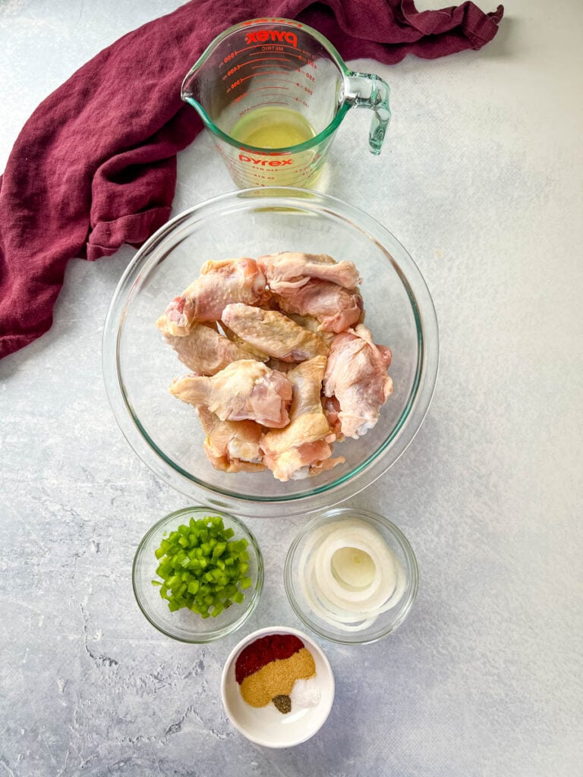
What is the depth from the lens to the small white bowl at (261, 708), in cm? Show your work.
Edges: (277, 626), (277, 748)
Actual size parallel to the image plane: about 9.8 cm
Size in the image = 748 - 626 = 122 px
Focal length: about 590 px
Distance from the camera = focal length * actual size / size in the image = 590 * 9.8 / 122 = 47.4 cm
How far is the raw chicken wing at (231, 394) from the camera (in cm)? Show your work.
Edges: (172, 384), (291, 402)
Actual size parallel to the image plane: about 8.2 cm
Size in the image = sqrt((291 - 172)^2 + (402 - 384)^2) = 120 px
Distance from the camera = focal length * actual size / size in the image = 590 * 8.2 / 120 = 40.3 cm
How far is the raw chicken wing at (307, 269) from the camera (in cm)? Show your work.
Edges: (263, 274), (357, 270)
Actual size parallel to the image plane: about 6.5 cm
Size in the image = sqrt((357 - 263)^2 + (274 - 270)^2) = 94 px
Distance from the camera = focal length * actual size / size in the image = 590 * 6.5 / 94 = 40.8 cm
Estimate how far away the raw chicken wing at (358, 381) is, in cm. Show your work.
Edges: (358, 325), (358, 437)
Actual size parallel to the image plane: about 7.7 cm
Size in the image = 437 - 325 = 112 px
Distance from the camera = focal length * actual size / size in the image = 590 * 7.7 / 112 = 40.6 cm
